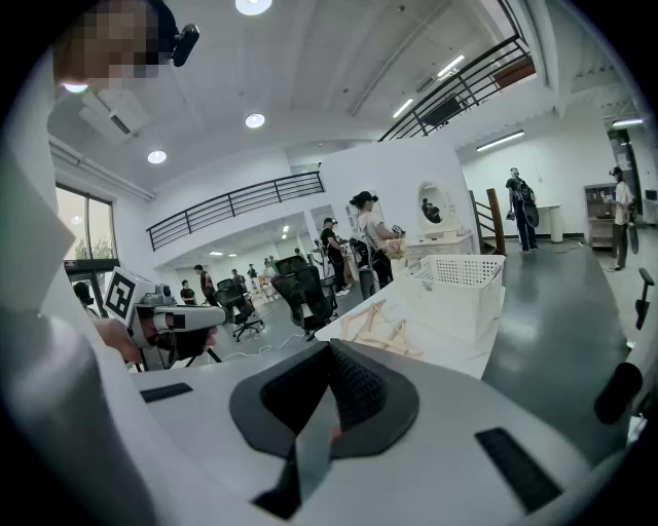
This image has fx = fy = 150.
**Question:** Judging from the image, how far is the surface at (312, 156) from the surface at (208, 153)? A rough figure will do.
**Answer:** 350 centimetres

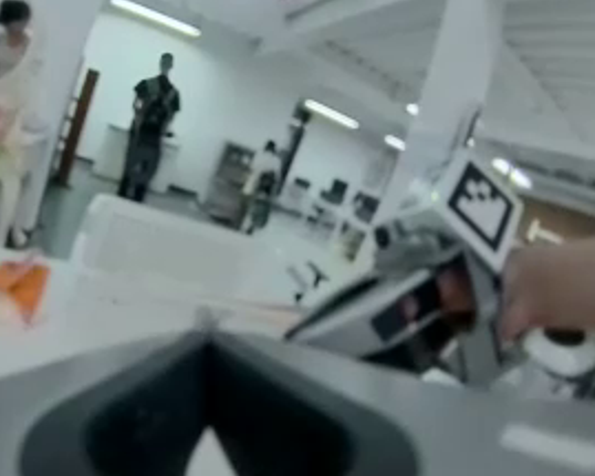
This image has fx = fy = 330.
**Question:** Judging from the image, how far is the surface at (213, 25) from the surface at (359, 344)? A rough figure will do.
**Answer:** 475 centimetres

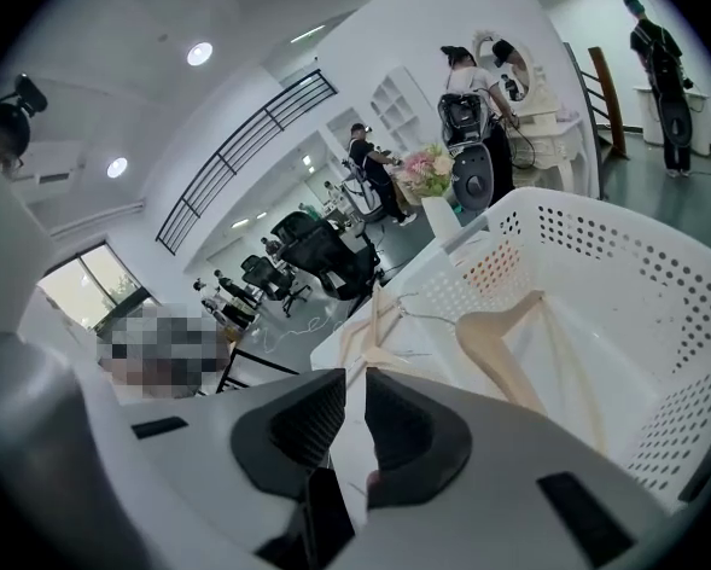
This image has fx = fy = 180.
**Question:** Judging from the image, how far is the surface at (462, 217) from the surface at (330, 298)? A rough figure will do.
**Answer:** 199 centimetres

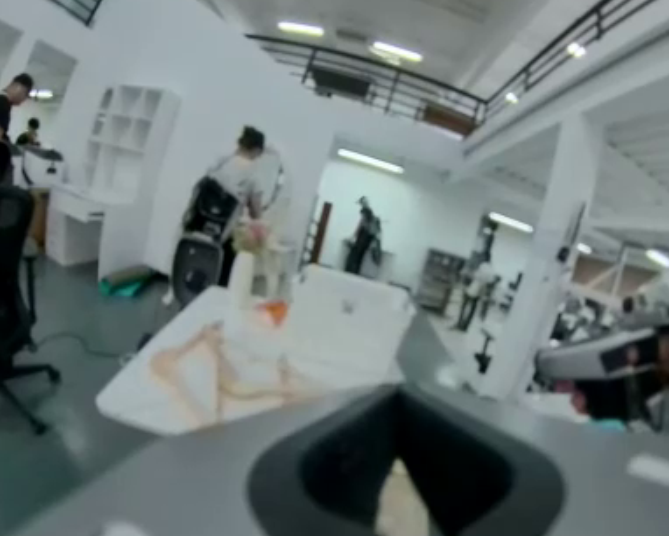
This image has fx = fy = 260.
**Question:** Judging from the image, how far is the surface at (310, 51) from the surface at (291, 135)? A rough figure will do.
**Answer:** 289 centimetres

